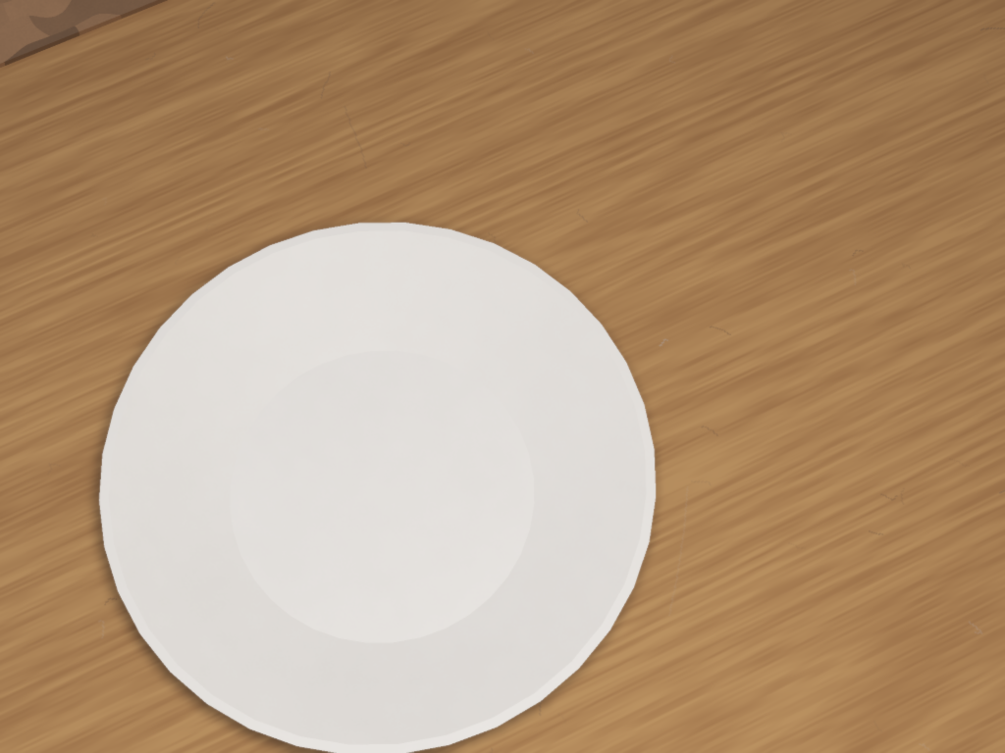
Prompt: Roughly how far is the plate at (377, 488) from the spot at (386, 238) in the actual scene? A rough figure will do.
Response: 84 mm

Prompt: If you stretched a string from the spot at (380, 318) straight to the spot at (996, 736), how long would it be? A rough figure will do.
Response: 241 mm

Prompt: From the camera, how far is the spot at (850, 673)? A rough figure will do.
Response: 575 mm

Prompt: In the actual world, the spot at (528, 392) is how far from the spot at (850, 673)? A rough figure will do.
Response: 138 mm

Prompt: Let me know whether the plate at (377, 488) is farther from the camera than 200 mm.
Response: yes

Prompt: How far apart are the spot at (609, 448) and the spot at (9, 272) in real space, point to point? A rough figure will do.
Response: 218 mm

